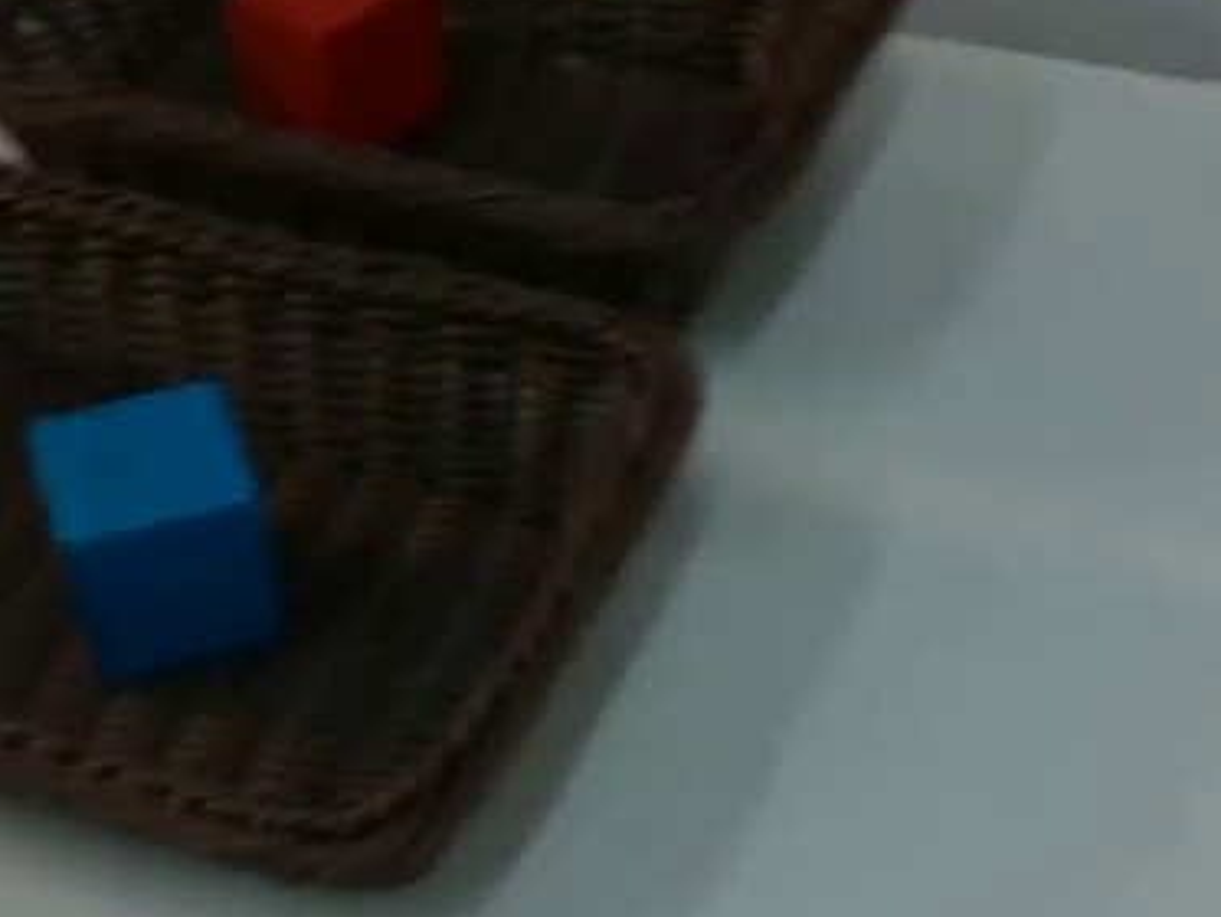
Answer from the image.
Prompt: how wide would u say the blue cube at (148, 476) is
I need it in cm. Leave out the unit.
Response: 4.9

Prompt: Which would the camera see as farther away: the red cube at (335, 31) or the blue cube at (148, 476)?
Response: red cube

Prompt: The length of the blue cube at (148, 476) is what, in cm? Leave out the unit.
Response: 6.8

